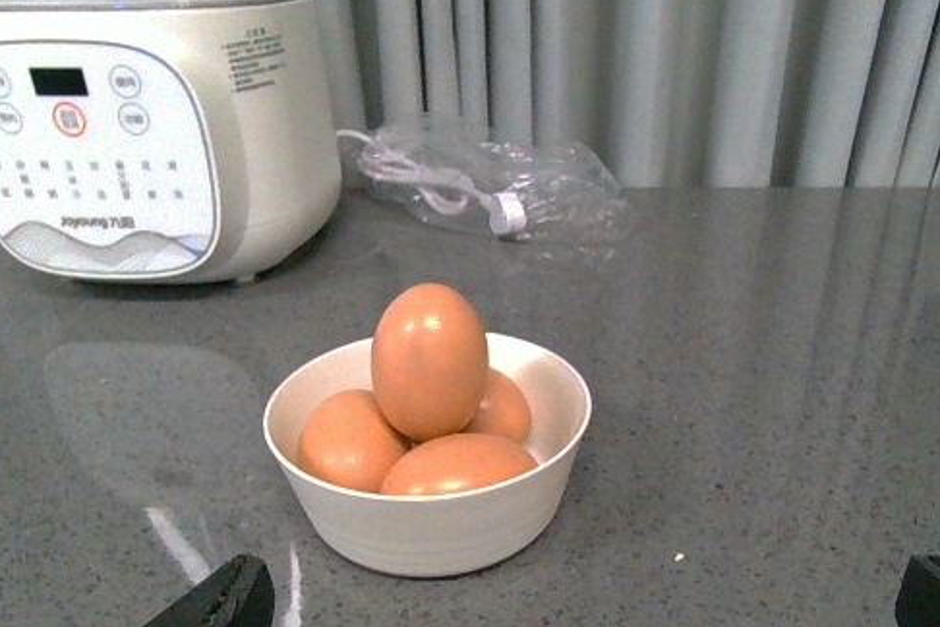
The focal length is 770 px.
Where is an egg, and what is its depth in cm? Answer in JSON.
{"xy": [432, 351], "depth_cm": 26.0}
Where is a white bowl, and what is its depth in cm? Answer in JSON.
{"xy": [440, 535], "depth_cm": 24.6}
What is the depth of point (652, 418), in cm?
36.1
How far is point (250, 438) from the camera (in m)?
0.35
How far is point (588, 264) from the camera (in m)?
0.54
